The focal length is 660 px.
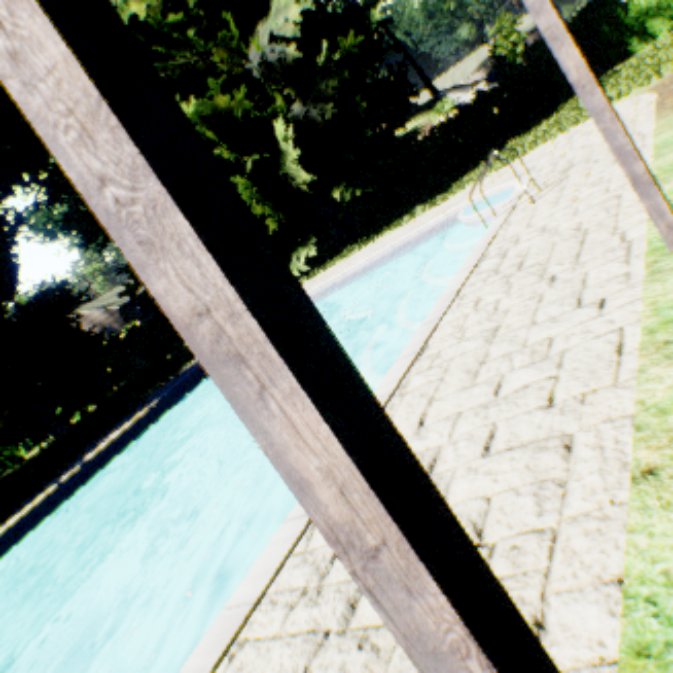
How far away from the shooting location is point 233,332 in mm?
1094

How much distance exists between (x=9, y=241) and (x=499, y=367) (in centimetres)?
2216

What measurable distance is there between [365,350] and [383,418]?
1524 centimetres

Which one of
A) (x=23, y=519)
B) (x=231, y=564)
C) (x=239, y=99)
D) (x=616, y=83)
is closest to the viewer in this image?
(x=231, y=564)

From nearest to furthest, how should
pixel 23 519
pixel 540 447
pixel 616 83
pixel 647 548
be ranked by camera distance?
pixel 647 548
pixel 540 447
pixel 23 519
pixel 616 83

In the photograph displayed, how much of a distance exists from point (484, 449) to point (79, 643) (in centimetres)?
1136

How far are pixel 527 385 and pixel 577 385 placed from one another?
471 mm

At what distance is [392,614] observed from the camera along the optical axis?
1245 mm

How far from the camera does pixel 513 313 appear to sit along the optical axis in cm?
622

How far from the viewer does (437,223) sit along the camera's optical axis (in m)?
15.8

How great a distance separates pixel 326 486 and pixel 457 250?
43.4 feet

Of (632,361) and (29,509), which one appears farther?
(29,509)

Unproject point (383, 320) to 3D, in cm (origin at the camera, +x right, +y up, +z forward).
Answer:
(126, 50, 1766)

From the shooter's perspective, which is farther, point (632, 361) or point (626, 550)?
point (632, 361)

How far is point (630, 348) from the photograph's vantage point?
13.9 ft

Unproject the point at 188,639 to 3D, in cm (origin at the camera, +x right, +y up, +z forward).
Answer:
(-224, -451, 1023)

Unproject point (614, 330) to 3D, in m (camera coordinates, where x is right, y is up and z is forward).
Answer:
(1.94, 0.06, 4.62)

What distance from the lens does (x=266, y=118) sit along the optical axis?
65.7 ft

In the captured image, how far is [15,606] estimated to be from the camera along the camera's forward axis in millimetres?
12580

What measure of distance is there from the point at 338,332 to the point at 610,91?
32.5ft

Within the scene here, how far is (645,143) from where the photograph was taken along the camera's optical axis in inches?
370

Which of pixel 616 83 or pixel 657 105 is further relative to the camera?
pixel 616 83

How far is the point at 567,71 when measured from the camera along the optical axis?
4963 mm
